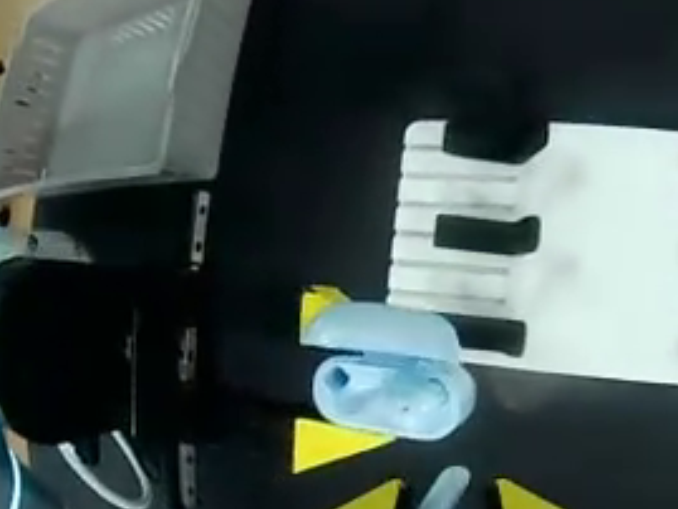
pixel (x=152, y=51) or pixel (x=538, y=104) nearer to camera -> pixel (x=538, y=104)
How far from pixel (x=240, y=170) is pixel (x=26, y=144) in centimeters? Roughly is fine. Just the number. -> 34
Please report the distance between the lens and pixel (x=66, y=69). (in centimeters) Roughly is fine. Just the number. -> 59
Tell me by how much pixel (x=26, y=144) is farther from the camera than pixel (x=240, y=170). (in centimeters) Roughly is fine. Just the number. -> 13
So how far away from us is pixel (x=651, y=263) in this picture in centimeters? Roughly is fine. Just the number. -> 28
Is the camera more than 30 cm away from pixel (x=238, y=172)? -> yes
